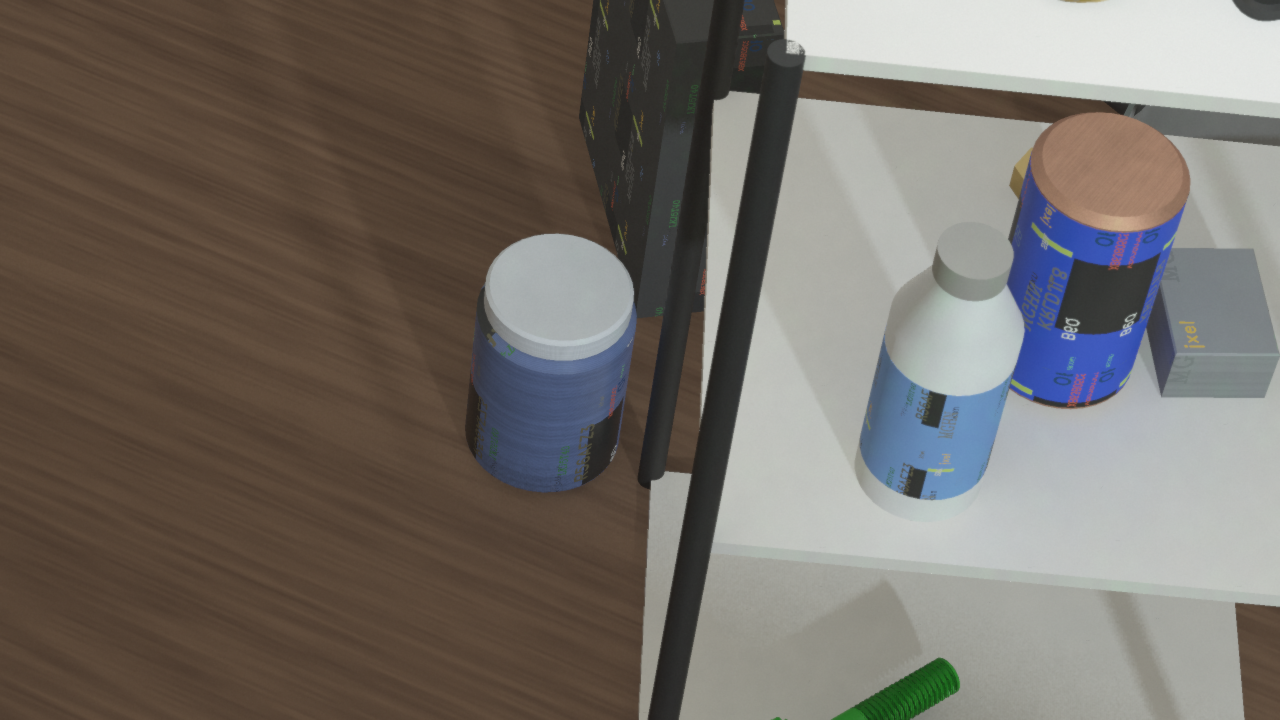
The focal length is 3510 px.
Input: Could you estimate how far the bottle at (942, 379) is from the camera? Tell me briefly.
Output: Depth: 1.39 m.
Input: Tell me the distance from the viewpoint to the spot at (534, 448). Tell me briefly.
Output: Maybe 1.78 m.
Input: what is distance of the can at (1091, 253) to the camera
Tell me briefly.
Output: Estimated at 1.42 m.
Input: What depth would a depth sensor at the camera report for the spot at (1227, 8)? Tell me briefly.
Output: I'd estimate 1.26 m.
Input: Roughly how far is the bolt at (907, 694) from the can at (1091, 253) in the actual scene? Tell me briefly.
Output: It's about 0.35 m.
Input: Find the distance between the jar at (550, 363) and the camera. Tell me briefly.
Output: That's 1.73 m.
